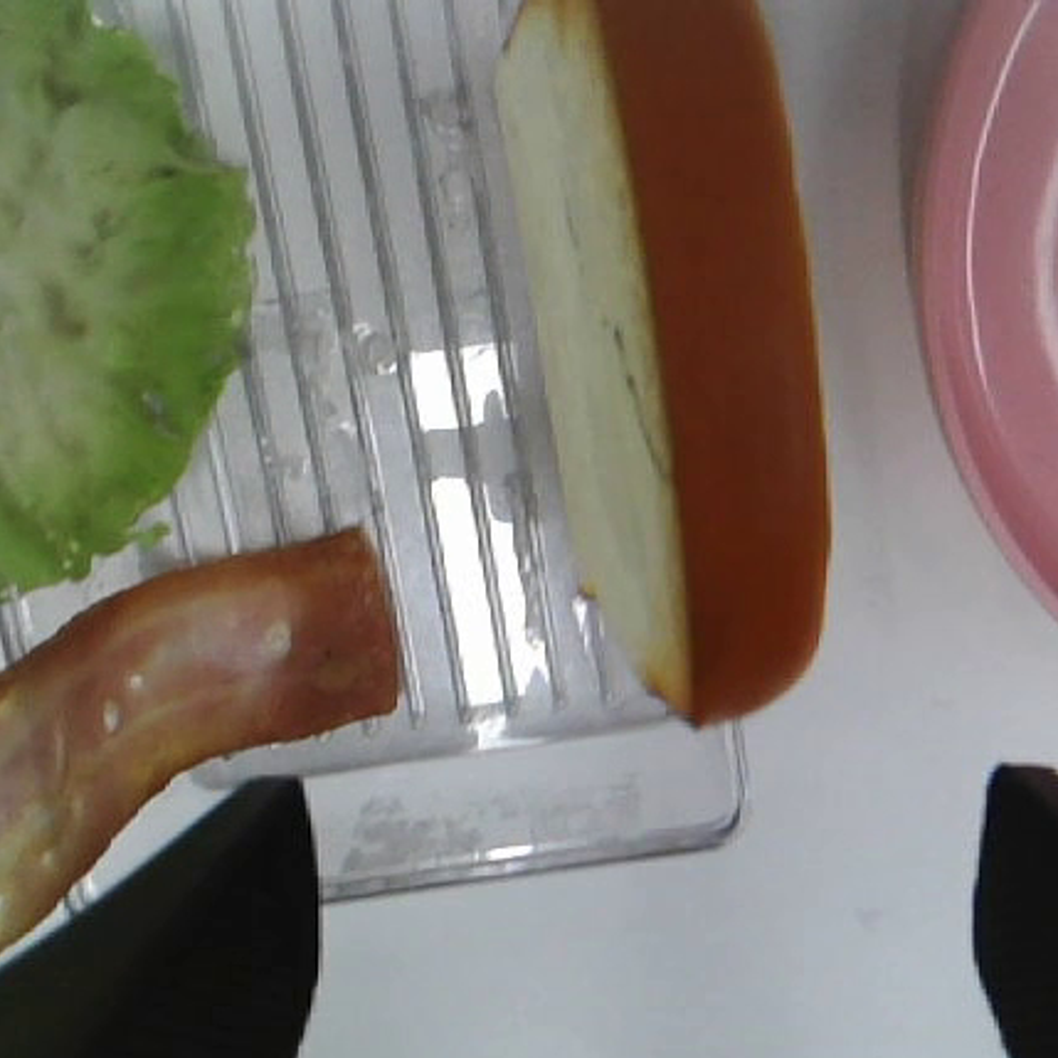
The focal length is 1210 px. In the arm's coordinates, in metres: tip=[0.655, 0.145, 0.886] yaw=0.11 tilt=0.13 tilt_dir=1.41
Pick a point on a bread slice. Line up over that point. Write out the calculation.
Bread slice: pixel (637, 104)
Going straight down, the gripper lands at: (608, 554)
Offset right in the picture ~ -0.001 m
Offset up in the picture ~ 0.073 m
Picture right, in the arm's axes = (cos(yaw), sin(yaw)) = (cos(0.11), sin(0.11)) = (0.994, 0.110)
Picture up, in the arm's axes = (-sin(yaw), cos(yaw)) = (-0.110, 0.994)
Move = offset right * picture right + offset up * picture up = -0.001 * (0.994, 0.110) + 0.073 * (-0.110, 0.994) = (-0.009, 0.072) m
New position = tip + move = (0.655, 0.145) + (-0.009, 0.072) = (0.646, 0.217) m
Length of the move = sqrt((-0.009)**2 + 0.072**2) = 0.073 m
Already lined up (within 0.02 m)? 0.073 >= 0.02, so no
